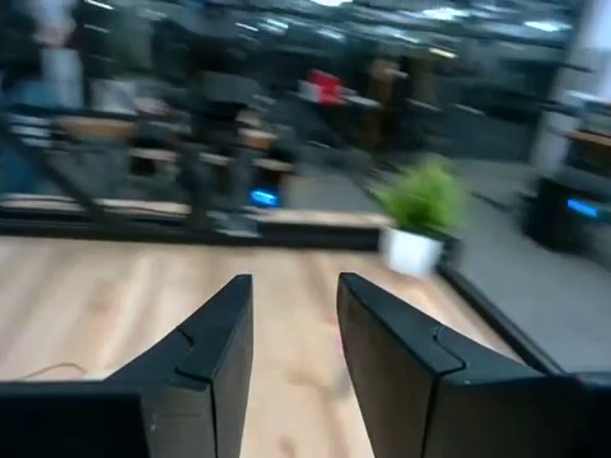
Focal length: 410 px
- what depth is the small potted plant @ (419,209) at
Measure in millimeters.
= 600
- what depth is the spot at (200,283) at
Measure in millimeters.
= 541
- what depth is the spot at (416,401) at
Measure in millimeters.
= 66
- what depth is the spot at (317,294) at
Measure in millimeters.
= 555
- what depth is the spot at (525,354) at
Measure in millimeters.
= 475
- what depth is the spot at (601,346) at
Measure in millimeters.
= 2098
